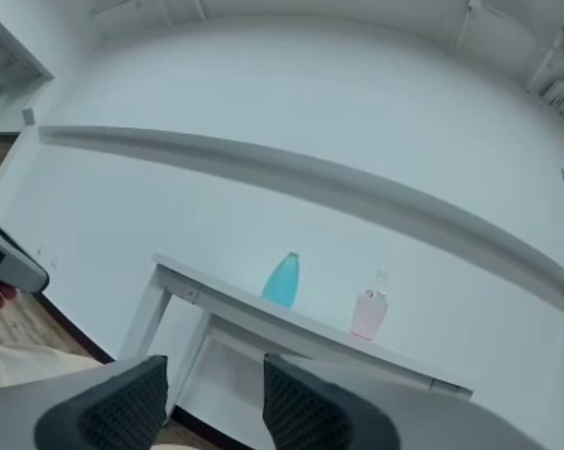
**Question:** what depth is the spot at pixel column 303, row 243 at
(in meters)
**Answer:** Maybe 1.140m.

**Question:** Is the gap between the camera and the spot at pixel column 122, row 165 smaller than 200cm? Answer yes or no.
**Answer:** yes

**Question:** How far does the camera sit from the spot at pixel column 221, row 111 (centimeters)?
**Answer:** Somewhere near 128.8cm.

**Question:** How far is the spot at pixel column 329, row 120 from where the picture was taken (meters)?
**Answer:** Somewhere near 1.224m.

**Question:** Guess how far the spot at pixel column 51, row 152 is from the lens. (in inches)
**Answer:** Its depth is about 60.8in.

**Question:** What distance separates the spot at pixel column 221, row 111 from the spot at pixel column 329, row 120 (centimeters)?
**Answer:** About 62.9cm, straight-line.

